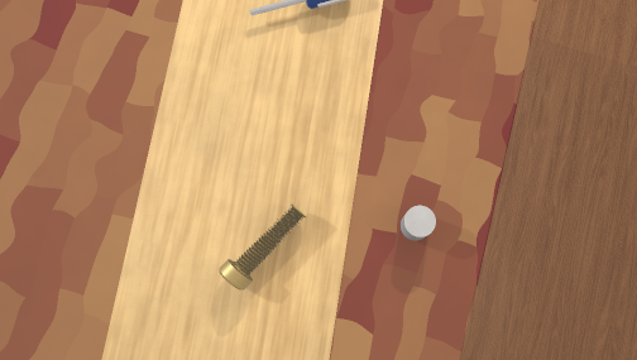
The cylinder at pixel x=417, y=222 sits 15 inches from the camera.
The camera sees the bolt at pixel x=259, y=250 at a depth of 16 inches.
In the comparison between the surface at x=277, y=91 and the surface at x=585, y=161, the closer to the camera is the surface at x=277, y=91.
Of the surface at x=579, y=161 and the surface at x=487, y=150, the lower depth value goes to the surface at x=487, y=150.
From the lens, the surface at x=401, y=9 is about 19 inches away.
